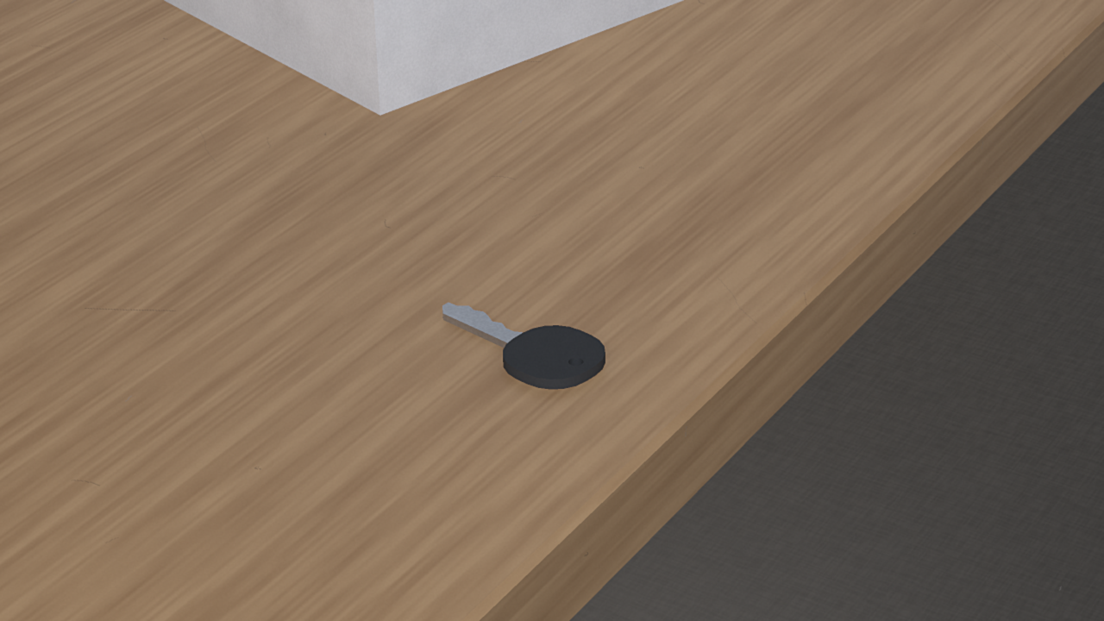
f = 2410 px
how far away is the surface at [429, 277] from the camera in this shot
about 687 mm
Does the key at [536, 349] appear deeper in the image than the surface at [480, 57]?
no
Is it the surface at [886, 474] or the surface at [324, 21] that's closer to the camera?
the surface at [324, 21]
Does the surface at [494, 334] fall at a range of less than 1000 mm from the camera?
yes
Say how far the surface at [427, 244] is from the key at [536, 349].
about 72 mm
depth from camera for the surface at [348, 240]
about 707 mm
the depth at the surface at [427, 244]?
about 704 mm
